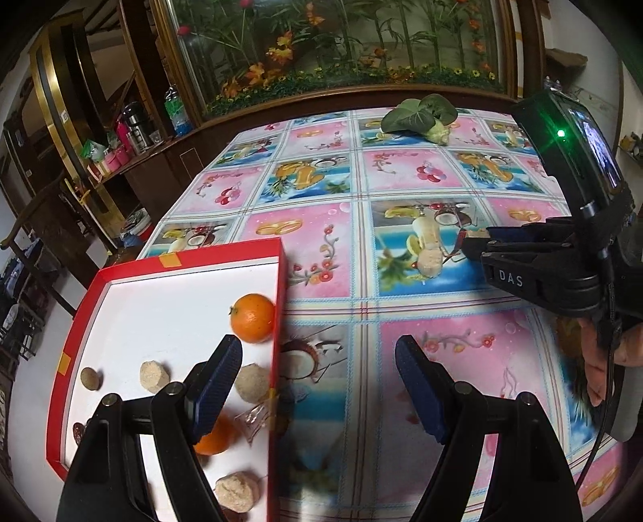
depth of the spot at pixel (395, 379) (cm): 14.2
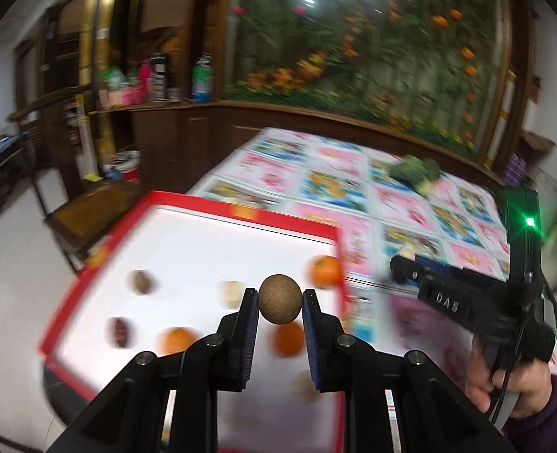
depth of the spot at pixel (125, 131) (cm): 162.5
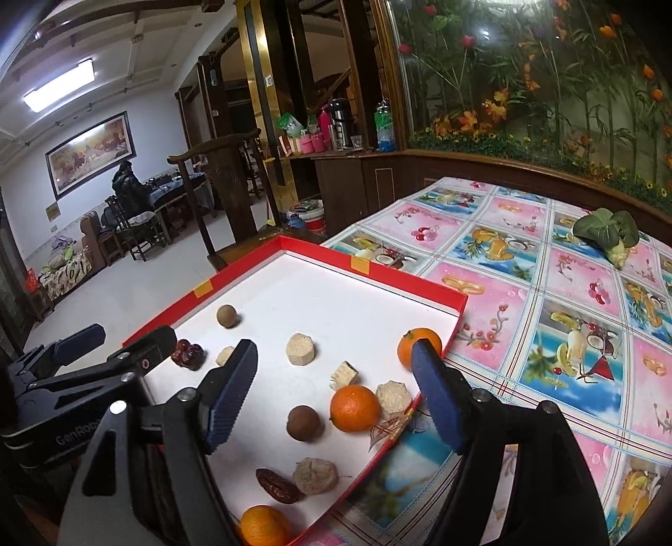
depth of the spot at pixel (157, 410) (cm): 6.1
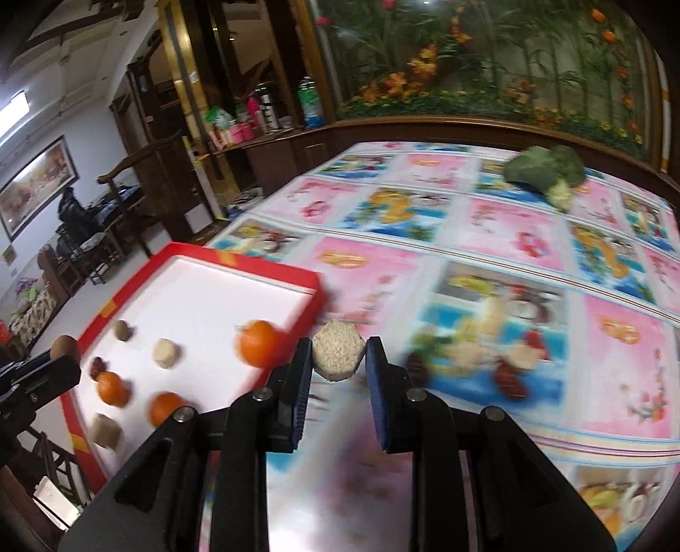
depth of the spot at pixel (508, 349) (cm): 15.1
